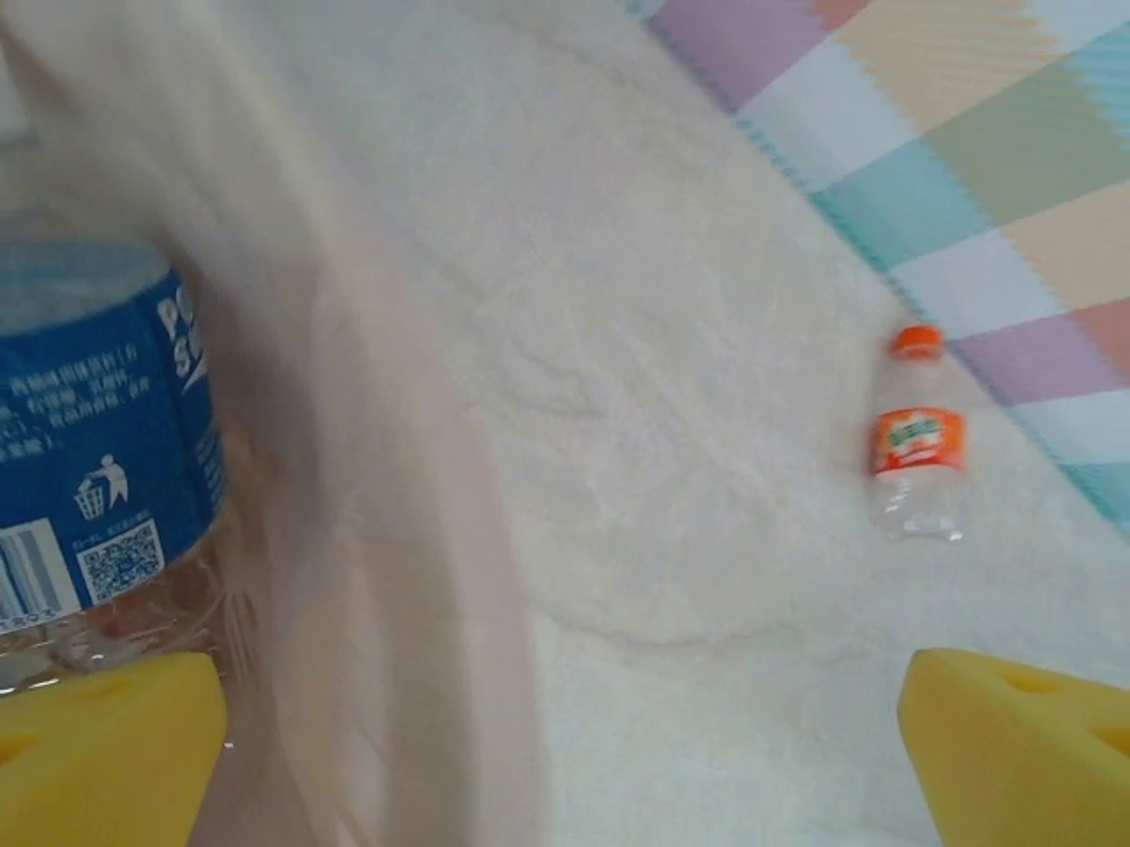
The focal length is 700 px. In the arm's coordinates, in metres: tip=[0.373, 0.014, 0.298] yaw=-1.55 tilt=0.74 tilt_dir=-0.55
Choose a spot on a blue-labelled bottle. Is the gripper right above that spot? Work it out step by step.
Blue-labelled bottle: at (89, 477)
Spot straight below the gripper: (304, 574)
Offset right in the picture ≈ -0.059 m
Offset up in the picture ≈ 0.028 m
Picture right, in the arm's axes = (cos(yaw), sin(yaw)) = (cos(-1.55), sin(-1.55)) = (0.021, -1.000)
Picture up, in the arm's axes = (-sin(yaw), cos(yaw)) = (1.000, 0.021)
Move = offset right * picture right + offset up * picture up = -0.059 * (0.021, -1.000) + 0.028 * (1.000, 0.021) = (0.027, 0.060) m
Goal = tip + move = (0.373, 0.014) + (0.027, 0.060) = (0.400, 0.074) m
Length of the move = sqrt(0.027^2 + 0.060^2) = 0.066 m
Lined up (within 0.02 m)? 0.066 >= 0.02, so no
